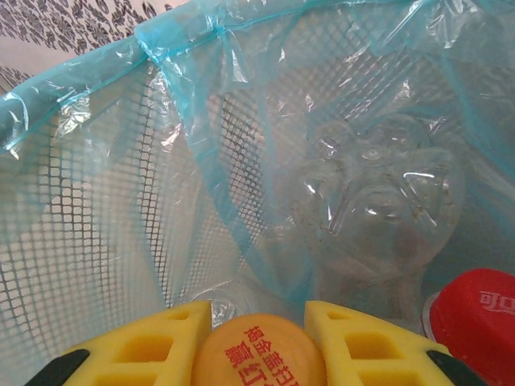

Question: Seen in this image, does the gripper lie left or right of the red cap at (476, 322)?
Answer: left

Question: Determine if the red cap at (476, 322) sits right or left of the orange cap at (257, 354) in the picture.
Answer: right

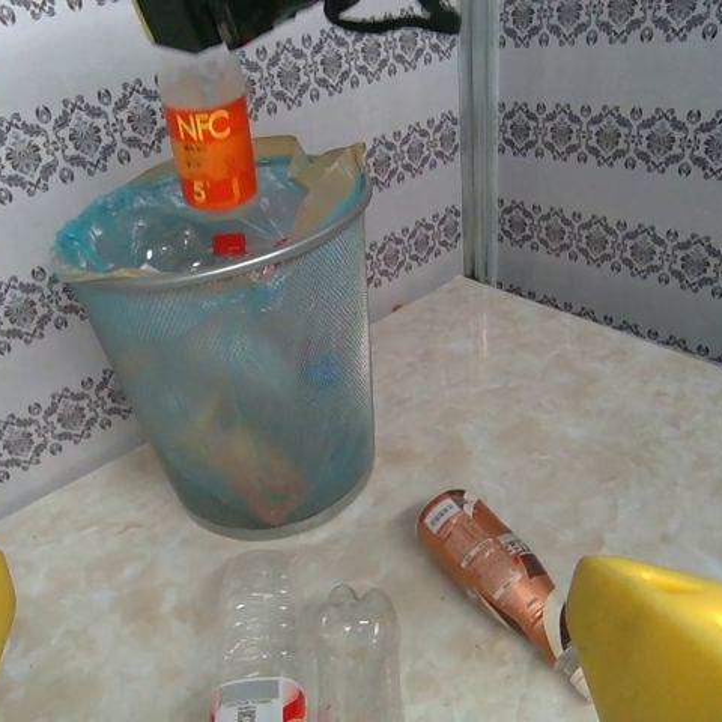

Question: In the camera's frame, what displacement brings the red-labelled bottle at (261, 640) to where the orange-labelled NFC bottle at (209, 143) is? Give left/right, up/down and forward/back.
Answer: left 0.031 meters, up 0.362 meters, back 0.071 meters

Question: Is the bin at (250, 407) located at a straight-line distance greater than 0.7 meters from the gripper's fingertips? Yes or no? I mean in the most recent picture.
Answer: no

